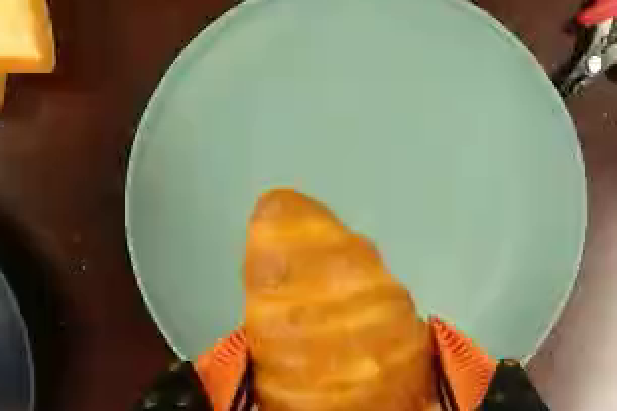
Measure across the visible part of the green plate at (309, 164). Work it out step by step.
Real size ≈ 25.3 cm
Opposite edges: (129, 166), (581, 163)
Apparent size = √((581 - 129)² + (166 - 163)²) = 452 px
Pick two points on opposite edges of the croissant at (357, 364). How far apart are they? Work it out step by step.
Real size ≈ 5.8 cm
Opposite edges: (255, 380), (431, 353)
Apparent size = √((431 - 255)² + (380 - 353)²) = 178 px
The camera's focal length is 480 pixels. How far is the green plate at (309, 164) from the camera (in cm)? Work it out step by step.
Distance = focal length × real size / apparent size = 480 × 25.3 / 452 = 26.9 cm
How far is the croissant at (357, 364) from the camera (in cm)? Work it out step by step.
Distance = focal length × real size / apparent size = 480 × 5.8 / 178 = 15.6 cm
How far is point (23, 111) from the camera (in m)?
0.270
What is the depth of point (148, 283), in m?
0.268
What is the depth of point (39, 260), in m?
0.280
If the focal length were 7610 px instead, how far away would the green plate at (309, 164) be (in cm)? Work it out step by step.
Distance = focal length × real size / apparent size = 7610 × 25.3 / 452 = 426.0 cm
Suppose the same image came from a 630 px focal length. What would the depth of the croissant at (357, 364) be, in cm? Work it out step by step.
Distance = focal length × real size / apparent size = 630 × 5.8 / 178 = 20.5 cm
